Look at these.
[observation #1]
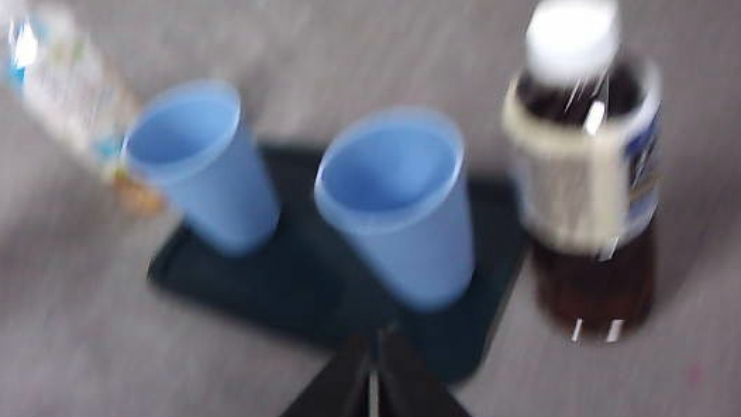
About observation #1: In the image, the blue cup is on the left.
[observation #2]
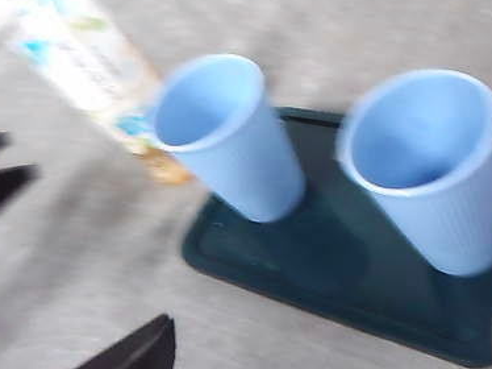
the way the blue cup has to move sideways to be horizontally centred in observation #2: left.
